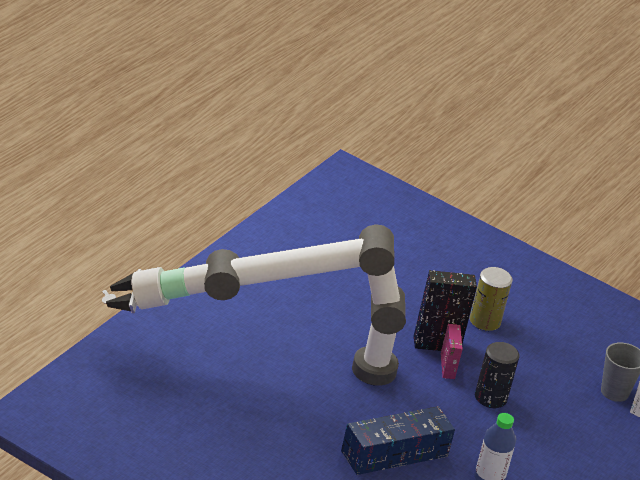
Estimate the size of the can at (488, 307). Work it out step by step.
True size ≈ 13.4 cm
Endpoints: (483, 330), (498, 268)
Apparent size = sqrt((498 - 483)^2 + (330 - 268)^2) = 64 px
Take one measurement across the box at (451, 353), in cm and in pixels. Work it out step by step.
True size ≈ 10.7 cm
Endpoints: (451, 324), (451, 378)
Apparent size = 378 - 324 = 54 px
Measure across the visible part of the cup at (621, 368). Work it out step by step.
True size ≈ 11.8 cm
Endpoints: (617, 401), (625, 343)
Apparent size = sqrt((625 - 617)^2 + (401 - 343)^2) = 59 px
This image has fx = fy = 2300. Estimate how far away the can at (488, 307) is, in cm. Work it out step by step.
Distance = focal length * true size / apparent size = 2300 * 13.4 / 64 = 481.6 cm
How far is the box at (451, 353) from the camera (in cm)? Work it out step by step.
Distance = focal length * true size / apparent size = 2300 * 10.7 / 54 = 455.7 cm
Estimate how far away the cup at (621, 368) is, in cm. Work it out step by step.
Distance = focal length * true size / apparent size = 2300 * 11.8 / 59 = 460.0 cm
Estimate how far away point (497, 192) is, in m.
6.703
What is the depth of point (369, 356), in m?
4.509
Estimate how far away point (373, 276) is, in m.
4.388
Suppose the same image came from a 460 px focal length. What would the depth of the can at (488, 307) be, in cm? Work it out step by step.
Distance = focal length * true size / apparent size = 460 * 13.4 / 64 = 96.3 cm
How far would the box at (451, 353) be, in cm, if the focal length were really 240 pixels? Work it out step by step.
Distance = focal length * true size / apparent size = 240 * 10.7 / 54 = 47.6 cm
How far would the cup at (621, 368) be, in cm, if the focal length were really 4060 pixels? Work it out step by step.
Distance = focal length * true size / apparent size = 4060 * 11.8 / 59 = 812.0 cm
